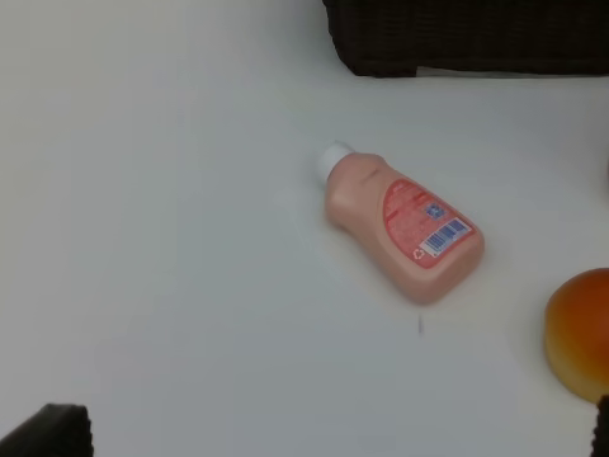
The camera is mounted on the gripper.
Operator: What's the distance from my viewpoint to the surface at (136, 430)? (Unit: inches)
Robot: 15.0 in from the camera.
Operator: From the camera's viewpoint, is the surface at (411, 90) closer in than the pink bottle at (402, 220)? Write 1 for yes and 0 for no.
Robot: 0
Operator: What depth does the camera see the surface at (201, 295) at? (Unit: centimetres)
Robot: Approximately 42.8 cm.
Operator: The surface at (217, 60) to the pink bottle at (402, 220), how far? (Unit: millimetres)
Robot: It's about 203 mm.
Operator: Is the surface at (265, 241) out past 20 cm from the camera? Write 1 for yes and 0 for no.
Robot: 1
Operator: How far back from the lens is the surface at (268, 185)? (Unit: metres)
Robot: About 0.474 m.
